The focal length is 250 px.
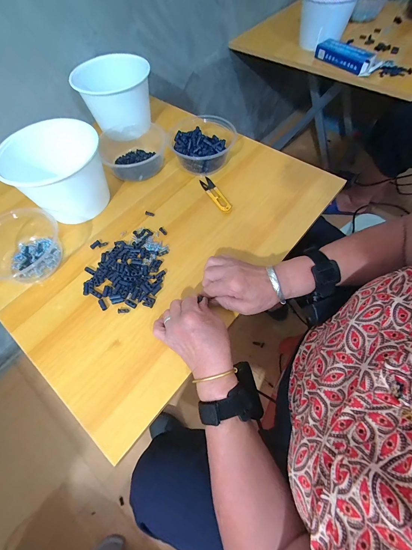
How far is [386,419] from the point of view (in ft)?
0.593

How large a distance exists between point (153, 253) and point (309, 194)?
0.306m

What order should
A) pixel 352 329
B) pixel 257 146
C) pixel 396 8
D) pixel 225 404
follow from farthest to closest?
1. pixel 396 8
2. pixel 257 146
3. pixel 225 404
4. pixel 352 329

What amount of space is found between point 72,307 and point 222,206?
30.2cm

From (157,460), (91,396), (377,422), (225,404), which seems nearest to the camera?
(377,422)

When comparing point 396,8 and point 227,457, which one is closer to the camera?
point 227,457

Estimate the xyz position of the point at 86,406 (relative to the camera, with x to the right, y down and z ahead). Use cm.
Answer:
(-15.1, 16.5, 31.4)

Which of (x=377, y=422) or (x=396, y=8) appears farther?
(x=396, y=8)

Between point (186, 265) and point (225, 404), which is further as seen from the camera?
point (186, 265)

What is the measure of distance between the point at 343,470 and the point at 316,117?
997 millimetres

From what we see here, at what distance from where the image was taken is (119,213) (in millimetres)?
467

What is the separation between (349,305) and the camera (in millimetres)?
284

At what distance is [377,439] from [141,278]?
1.083 feet

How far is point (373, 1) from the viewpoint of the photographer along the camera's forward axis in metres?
0.595

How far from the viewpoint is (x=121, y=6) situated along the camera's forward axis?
505 millimetres

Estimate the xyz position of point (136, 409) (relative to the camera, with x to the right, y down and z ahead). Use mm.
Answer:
(-87, 168, 312)

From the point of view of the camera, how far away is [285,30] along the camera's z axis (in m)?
0.631

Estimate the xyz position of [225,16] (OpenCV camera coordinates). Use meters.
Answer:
(0.051, -0.670, 0.649)

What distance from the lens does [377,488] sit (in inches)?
5.89

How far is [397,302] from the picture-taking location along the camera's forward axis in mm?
224

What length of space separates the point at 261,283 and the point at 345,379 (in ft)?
0.474

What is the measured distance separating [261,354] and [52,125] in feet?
2.434

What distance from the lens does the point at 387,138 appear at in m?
0.652
